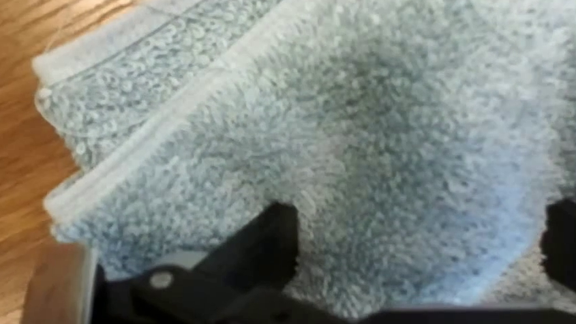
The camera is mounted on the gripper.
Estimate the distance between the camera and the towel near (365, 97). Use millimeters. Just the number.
142

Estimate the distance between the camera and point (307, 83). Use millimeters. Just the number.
143

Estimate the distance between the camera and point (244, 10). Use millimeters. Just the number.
143

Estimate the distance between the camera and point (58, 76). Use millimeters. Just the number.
151

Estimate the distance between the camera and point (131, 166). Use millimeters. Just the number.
153

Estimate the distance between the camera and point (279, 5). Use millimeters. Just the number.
141

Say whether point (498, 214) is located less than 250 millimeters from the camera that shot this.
yes

